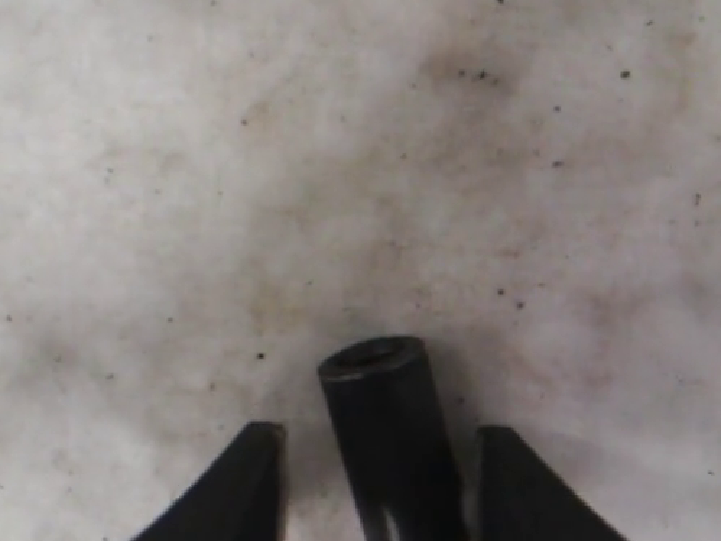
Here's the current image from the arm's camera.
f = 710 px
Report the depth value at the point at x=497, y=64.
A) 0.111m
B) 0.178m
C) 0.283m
A
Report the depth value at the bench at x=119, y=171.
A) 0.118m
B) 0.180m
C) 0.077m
A
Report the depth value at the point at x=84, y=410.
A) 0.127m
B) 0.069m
A
